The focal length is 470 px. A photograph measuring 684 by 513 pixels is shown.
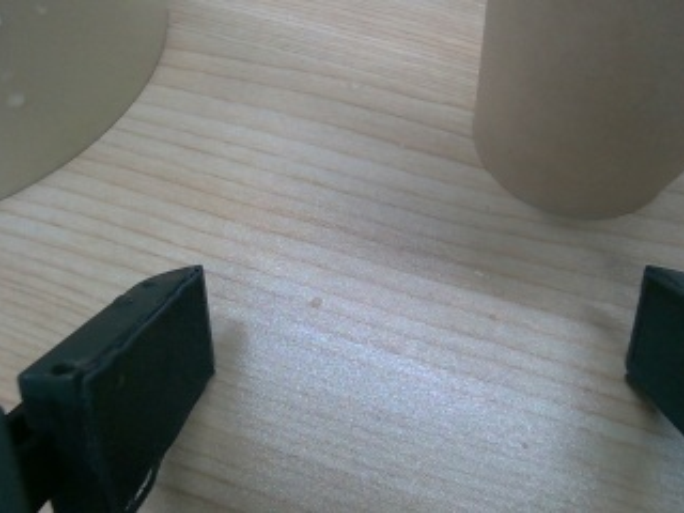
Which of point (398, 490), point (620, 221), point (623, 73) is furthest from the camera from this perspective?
point (620, 221)

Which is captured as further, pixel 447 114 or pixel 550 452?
pixel 447 114

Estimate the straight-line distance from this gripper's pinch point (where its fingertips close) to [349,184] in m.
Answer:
0.031

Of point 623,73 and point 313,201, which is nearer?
point 623,73

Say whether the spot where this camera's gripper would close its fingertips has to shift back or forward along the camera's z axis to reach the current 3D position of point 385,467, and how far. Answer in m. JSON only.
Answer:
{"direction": "back", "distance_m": 0.019}

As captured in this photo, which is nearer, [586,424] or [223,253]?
[586,424]

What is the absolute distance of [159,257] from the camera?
11.7cm

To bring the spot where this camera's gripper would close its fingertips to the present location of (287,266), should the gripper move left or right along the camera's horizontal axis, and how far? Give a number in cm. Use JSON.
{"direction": "left", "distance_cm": 3.1}

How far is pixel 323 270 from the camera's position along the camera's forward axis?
0.112 meters

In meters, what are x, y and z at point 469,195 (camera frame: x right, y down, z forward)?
(0.033, -0.016, 0.117)

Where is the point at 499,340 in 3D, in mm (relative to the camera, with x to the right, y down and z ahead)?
(35, 19, 100)

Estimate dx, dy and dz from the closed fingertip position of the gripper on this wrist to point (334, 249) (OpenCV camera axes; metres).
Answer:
(-0.020, -0.008, 0.002)

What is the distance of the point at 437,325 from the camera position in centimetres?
10.3

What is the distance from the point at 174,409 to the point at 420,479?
0.159 feet

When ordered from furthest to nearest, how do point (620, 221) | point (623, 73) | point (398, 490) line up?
point (620, 221) → point (398, 490) → point (623, 73)

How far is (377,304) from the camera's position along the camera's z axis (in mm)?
107

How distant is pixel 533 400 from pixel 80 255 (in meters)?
0.111

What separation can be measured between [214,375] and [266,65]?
0.307 feet

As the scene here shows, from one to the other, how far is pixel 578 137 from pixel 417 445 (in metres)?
0.069

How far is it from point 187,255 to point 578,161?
0.092m

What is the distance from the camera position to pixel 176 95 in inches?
5.53

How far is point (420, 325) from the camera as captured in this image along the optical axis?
104 millimetres

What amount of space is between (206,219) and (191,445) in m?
0.054

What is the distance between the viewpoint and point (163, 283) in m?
0.081

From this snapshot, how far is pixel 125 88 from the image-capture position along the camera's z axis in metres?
0.136

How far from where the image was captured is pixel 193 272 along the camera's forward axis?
83 millimetres

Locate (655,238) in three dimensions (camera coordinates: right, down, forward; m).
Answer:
(0.077, -0.004, 0.108)
